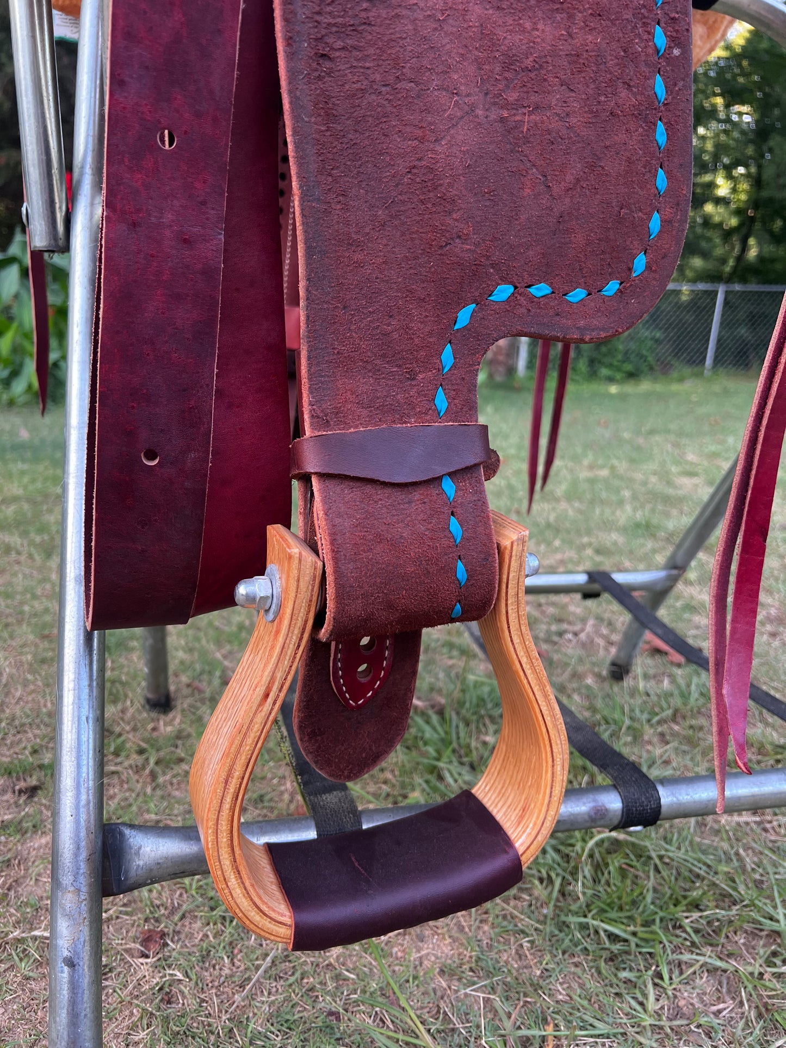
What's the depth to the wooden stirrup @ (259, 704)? 33.5 cm
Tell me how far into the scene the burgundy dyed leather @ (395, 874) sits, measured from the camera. 36.6 cm
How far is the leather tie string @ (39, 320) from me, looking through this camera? 50.0 cm
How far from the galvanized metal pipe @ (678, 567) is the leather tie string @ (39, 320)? 51.8 cm
